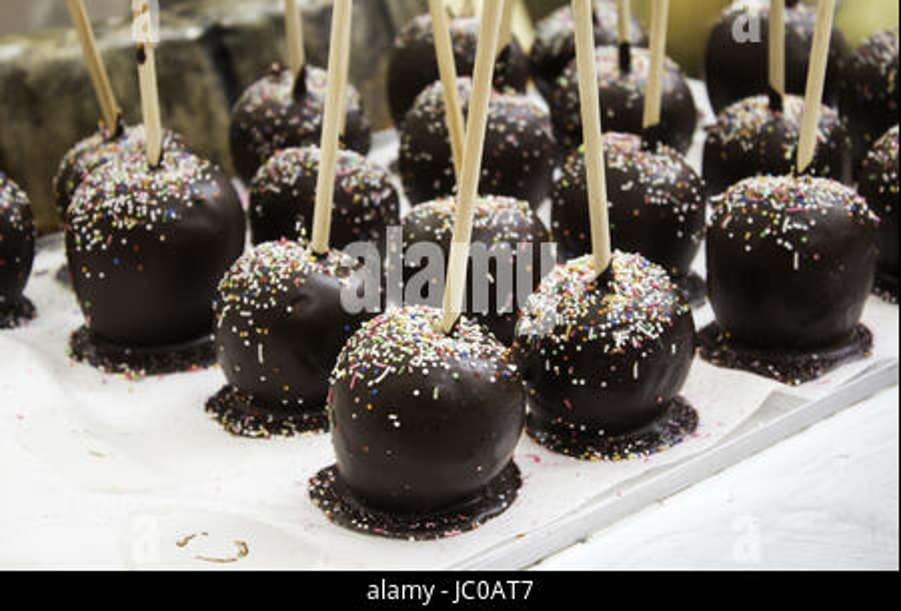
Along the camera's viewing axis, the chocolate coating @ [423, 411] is 0.727 m out.
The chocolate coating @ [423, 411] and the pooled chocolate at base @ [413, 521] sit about 0.055 m from each other.
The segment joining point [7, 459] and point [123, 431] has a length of 0.065 m.
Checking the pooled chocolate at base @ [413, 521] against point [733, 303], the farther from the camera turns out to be point [733, 303].
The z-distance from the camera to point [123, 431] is 0.861 m.
